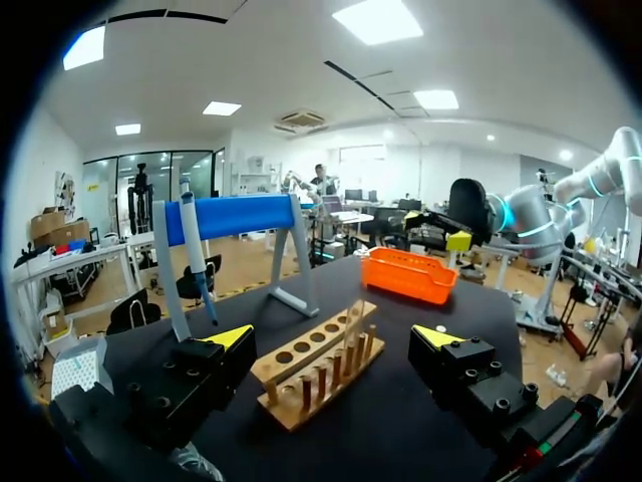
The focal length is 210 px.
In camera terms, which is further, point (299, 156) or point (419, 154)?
point (299, 156)

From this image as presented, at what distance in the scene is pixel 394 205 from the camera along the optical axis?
15.028ft

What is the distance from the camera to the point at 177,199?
4.38 meters

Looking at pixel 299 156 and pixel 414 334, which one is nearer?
pixel 414 334

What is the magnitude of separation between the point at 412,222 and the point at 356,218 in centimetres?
206.9

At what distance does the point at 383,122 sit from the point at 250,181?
3.17 meters

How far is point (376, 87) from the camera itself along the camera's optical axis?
231.2 centimetres

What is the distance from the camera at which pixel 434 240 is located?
8.397 feet

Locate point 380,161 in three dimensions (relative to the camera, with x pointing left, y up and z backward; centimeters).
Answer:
(-134.9, 249.6, -541.2)

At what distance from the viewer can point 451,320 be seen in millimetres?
454

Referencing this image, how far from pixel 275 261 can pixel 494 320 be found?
610mm

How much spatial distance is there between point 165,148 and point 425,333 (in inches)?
241.77

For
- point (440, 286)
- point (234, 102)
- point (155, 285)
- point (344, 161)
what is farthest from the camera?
point (344, 161)

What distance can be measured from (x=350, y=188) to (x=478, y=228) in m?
6.19

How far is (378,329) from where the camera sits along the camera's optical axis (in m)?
0.43

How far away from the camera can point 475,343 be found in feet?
0.22

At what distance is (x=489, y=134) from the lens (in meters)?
2.78

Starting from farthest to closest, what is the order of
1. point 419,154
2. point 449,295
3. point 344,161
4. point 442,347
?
point 344,161, point 419,154, point 449,295, point 442,347

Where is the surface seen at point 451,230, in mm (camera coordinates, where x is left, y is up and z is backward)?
(-224, 39, -352)

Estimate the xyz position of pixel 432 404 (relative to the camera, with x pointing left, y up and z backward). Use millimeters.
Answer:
(-152, -229, -233)

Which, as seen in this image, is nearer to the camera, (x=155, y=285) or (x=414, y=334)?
(x=414, y=334)

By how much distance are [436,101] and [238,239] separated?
458.3 centimetres

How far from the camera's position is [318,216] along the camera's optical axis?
241.4cm
